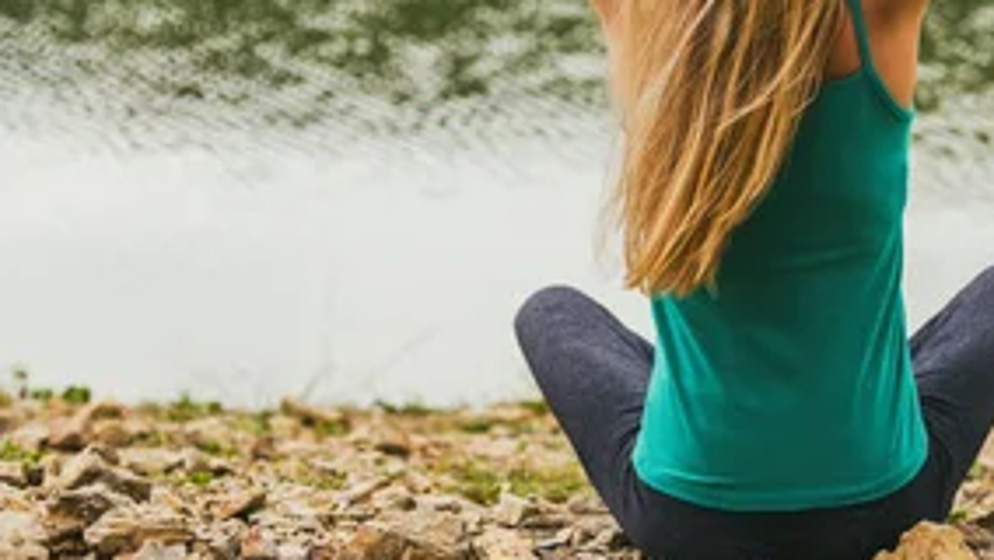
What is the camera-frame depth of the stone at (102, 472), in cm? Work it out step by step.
Edges: (56, 478), (151, 488)
Real size across the line of sight: about 19.7 cm
Size in pixels = sqrt((151 - 56)^2 + (488 - 478)^2) = 96 px
Focal length: about 2280 px
Distance from the camera = focal length * real size / size in pixels = 2280 * 19.7 / 96 = 467.9 cm
